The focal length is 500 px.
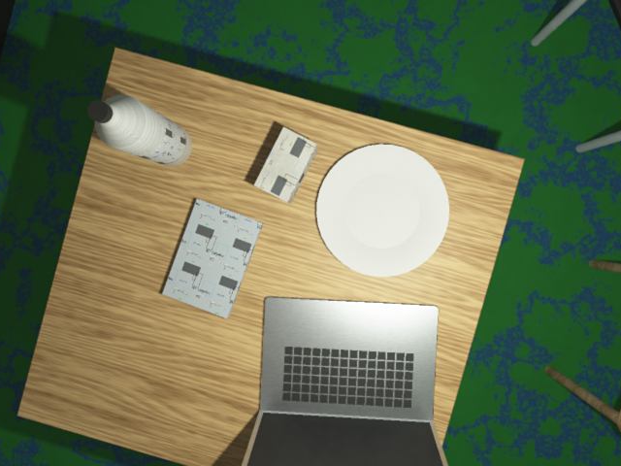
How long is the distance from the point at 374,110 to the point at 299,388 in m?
0.986

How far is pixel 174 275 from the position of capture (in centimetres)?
101.7

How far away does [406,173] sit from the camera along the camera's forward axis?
3.284 feet

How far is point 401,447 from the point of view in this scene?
0.907 meters

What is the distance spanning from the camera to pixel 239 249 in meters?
1.008

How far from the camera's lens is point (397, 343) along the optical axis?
1.003m

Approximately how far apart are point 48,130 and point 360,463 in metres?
1.496

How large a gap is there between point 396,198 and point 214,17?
1050 millimetres

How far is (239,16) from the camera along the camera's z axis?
166.3 centimetres

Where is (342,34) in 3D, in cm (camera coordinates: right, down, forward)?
(10.5, -65.9, 164.3)

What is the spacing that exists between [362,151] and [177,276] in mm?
453

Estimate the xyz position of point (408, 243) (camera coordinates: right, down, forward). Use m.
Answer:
(0.199, 0.021, 1.005)

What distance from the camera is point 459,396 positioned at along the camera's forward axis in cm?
163.8

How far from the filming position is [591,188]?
1.601m

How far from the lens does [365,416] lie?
1010 millimetres

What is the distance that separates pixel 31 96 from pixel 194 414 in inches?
50.52

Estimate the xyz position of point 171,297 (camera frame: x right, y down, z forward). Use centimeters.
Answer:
(-28.3, 13.1, 101.8)

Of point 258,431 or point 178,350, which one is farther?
point 178,350

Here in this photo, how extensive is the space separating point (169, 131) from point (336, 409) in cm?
63.4
